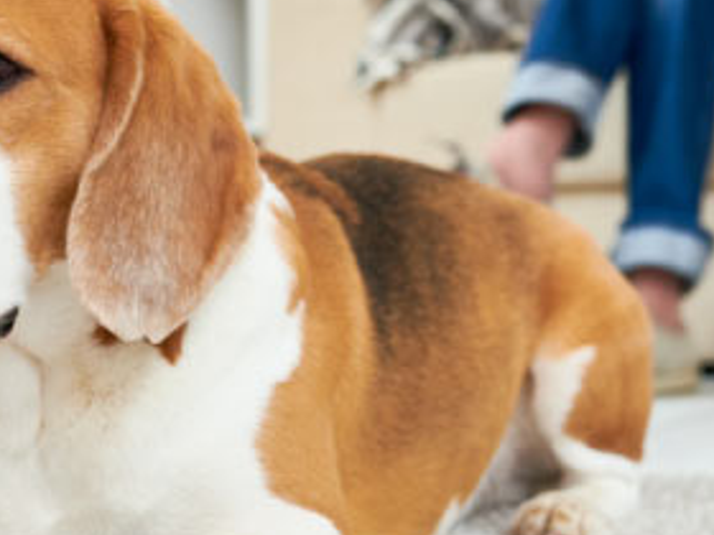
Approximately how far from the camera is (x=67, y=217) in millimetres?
1078

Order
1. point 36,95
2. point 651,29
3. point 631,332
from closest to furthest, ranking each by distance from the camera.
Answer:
1. point 36,95
2. point 631,332
3. point 651,29

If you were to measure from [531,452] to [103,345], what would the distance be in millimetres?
685

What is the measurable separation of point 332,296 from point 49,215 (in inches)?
11.7

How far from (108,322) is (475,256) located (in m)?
0.57

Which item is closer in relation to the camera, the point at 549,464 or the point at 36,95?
the point at 36,95

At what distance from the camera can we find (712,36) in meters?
2.92

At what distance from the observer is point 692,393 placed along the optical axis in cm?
287

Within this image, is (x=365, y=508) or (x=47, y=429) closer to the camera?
(x=47, y=429)

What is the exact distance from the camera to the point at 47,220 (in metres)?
1.06

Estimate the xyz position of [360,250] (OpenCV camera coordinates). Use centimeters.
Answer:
(0, -1, 141)

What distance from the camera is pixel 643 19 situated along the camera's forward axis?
294 centimetres

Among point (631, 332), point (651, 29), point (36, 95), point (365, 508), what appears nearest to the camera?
point (36, 95)

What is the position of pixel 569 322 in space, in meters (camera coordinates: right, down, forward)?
(0.22, 0.06, 1.63)

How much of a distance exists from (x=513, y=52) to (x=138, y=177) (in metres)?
2.38

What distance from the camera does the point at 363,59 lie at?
137 inches

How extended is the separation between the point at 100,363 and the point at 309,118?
252cm

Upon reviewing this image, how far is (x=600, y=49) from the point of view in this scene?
2.84m

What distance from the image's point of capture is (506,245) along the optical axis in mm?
1610

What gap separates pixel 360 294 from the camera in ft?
4.46

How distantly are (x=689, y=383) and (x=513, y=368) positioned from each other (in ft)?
4.53

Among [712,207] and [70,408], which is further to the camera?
[712,207]

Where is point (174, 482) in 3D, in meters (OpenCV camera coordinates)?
(-0.13, 0.15, 1.10)
